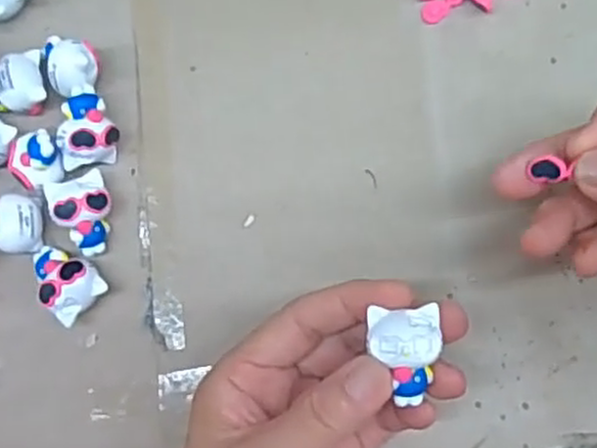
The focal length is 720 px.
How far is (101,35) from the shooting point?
0.331 meters

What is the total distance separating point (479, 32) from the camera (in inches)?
12.83

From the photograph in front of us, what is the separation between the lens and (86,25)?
33.2cm

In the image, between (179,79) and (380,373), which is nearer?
(380,373)

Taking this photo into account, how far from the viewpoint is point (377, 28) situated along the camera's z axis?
32.9cm

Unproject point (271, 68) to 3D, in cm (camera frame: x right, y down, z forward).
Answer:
(-1.3, -7.1, 32.7)

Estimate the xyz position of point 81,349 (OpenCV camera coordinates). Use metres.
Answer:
(-0.095, 0.055, 0.310)

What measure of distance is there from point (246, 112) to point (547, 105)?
135mm

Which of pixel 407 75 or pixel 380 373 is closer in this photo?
pixel 380 373

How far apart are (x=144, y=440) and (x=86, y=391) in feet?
0.108

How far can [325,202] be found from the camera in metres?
0.318

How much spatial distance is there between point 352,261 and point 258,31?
11.4 centimetres

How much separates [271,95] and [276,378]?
0.422ft

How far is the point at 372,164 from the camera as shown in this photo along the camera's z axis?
32.0 cm

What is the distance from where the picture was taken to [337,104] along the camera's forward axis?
0.325 m

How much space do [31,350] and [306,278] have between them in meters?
0.125

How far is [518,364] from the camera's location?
0.998ft

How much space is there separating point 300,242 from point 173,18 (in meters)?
0.120

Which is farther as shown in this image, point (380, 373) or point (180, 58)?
point (180, 58)

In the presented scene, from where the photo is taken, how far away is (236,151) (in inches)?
12.67

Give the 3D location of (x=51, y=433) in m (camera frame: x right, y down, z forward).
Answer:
(-0.107, 0.091, 0.305)
